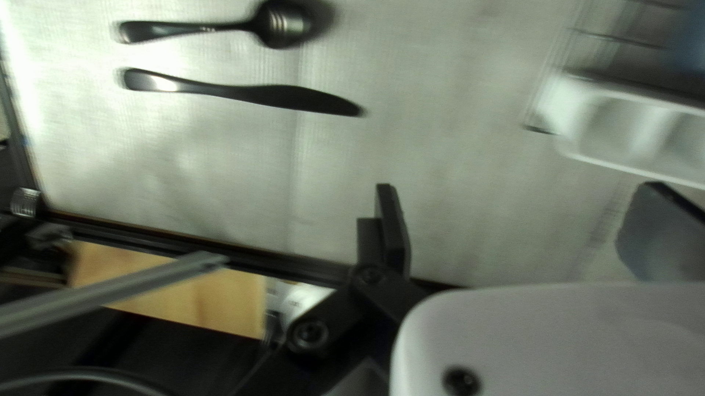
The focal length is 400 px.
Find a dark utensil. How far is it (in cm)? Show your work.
Position in the image: (287, 96)
Edge pixels: (123, 77), (356, 105)
Size in the image = sqrt((356 - 123)^2 + (105 - 77)^2) = 235 px
Actual size ≈ 23.0 cm
Depth = focal length * actual size / size in the image = 400 * 23.0 / 235 = 39.1 cm
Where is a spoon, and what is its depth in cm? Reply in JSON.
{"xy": [280, 22], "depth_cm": 31.7}
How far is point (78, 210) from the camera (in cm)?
48.3
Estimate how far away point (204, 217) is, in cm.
45.5
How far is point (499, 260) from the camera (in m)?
0.42
